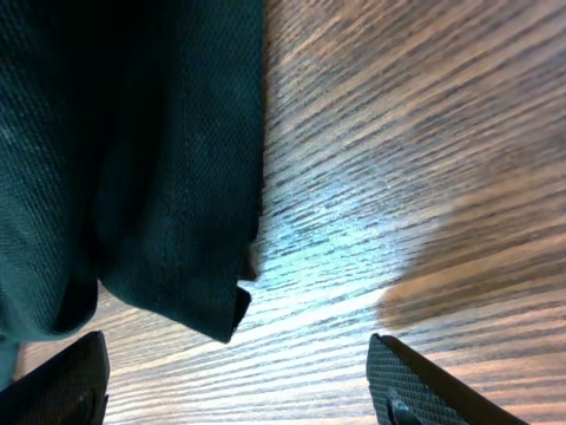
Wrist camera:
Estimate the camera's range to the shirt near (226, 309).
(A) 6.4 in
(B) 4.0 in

(B)

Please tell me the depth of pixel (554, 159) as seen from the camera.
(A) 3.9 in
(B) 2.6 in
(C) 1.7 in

(B)

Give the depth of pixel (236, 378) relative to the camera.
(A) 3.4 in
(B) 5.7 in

(B)

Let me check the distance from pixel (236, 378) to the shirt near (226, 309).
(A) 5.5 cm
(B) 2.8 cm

(A)

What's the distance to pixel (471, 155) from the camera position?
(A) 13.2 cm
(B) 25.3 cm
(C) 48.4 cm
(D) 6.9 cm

(D)

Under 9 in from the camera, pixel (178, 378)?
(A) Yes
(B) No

(A)

